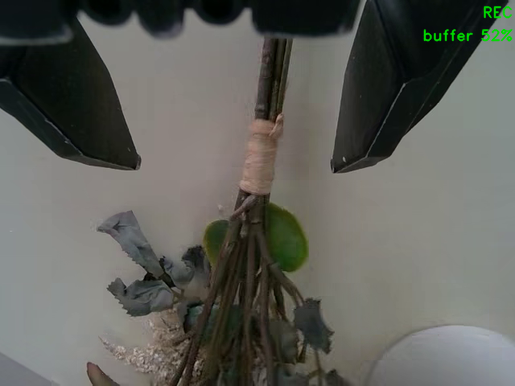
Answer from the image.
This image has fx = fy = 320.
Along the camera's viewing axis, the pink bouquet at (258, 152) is 0.133 m out.
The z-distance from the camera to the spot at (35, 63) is 0.061 m.
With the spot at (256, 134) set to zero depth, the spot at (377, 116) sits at -0.066 m.
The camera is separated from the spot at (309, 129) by 0.147 m.
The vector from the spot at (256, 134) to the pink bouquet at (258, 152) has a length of 0.007 m.
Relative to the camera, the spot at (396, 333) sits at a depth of 0.175 m.
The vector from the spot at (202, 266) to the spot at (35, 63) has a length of 0.135 m.
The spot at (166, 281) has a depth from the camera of 0.181 m.
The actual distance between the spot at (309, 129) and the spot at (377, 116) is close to 0.082 m.
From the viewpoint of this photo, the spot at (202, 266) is 0.178 m away.
